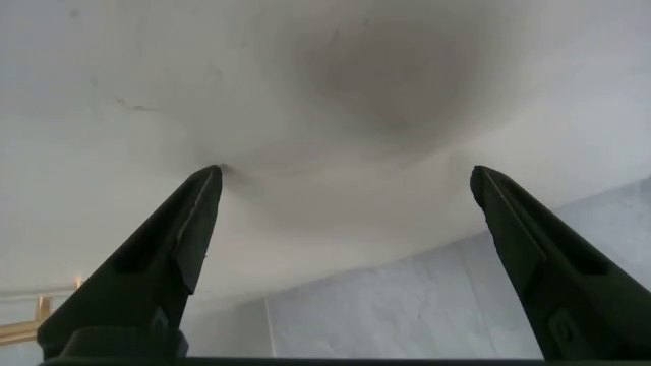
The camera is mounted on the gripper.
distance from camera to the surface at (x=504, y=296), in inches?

22.8in

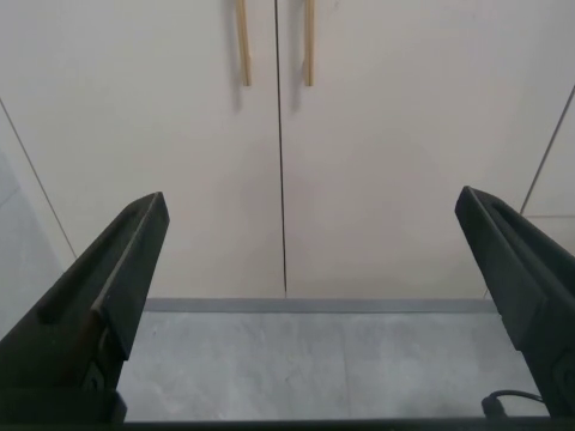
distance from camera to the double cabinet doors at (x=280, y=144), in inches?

23.0in

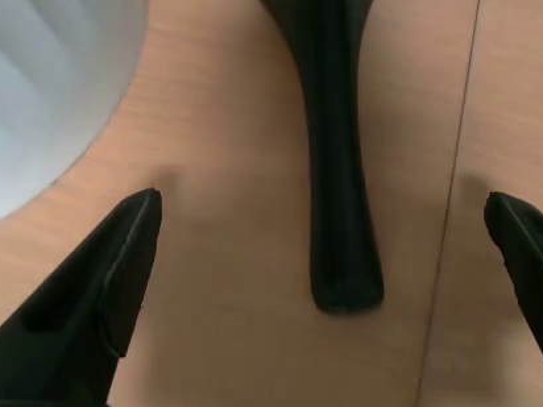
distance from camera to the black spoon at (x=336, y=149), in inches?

5.9in

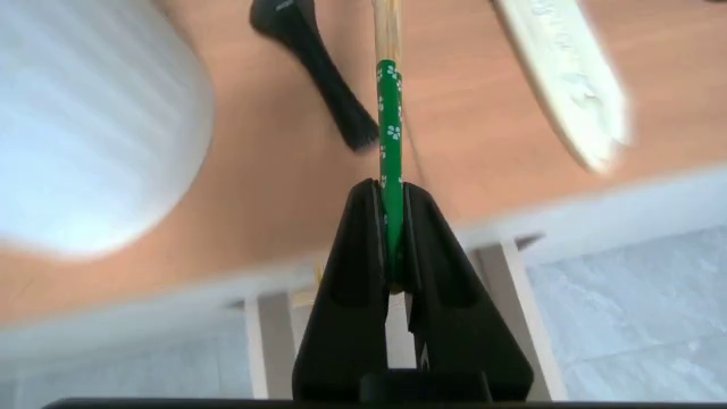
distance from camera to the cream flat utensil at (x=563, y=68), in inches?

9.4in

